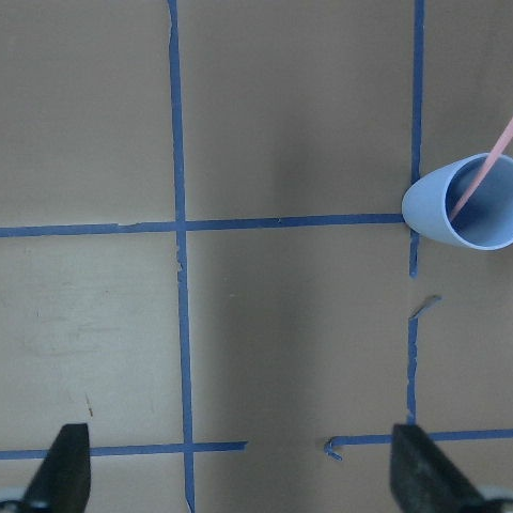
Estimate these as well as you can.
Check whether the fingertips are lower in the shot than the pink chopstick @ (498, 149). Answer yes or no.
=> yes
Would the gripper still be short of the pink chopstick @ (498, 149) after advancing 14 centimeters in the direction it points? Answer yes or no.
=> yes
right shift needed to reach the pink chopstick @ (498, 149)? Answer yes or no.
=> yes
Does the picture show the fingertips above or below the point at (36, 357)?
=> below
